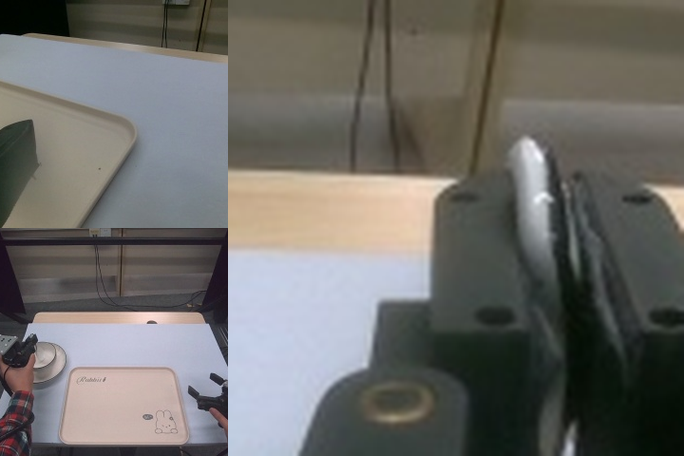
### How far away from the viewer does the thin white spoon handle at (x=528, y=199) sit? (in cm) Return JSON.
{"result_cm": 10.7}

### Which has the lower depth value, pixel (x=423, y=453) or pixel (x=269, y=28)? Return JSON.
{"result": "pixel (x=423, y=453)"}

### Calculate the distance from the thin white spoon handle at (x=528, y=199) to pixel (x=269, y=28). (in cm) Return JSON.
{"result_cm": 126.4}

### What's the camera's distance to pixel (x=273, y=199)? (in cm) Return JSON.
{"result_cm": 41.9}

